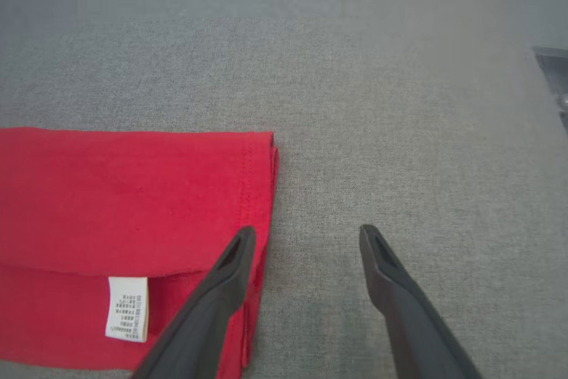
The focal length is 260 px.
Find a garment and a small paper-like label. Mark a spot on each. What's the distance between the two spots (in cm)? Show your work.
Garment: at (99, 204), depth ≈ 14.9 cm
Small paper-like label: at (127, 313), depth ≈ 12.1 cm
Difference across the image ≈ 6.3 cm
Depth difference = 14.9 − 12.1 = 2.8 cm
Straight-line distance = √(difference across the image² + depth difference²) = √(6.3² + 2.8²) = 6.9 cm
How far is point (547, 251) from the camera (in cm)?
14.8
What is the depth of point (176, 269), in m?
0.13
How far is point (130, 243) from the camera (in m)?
0.14
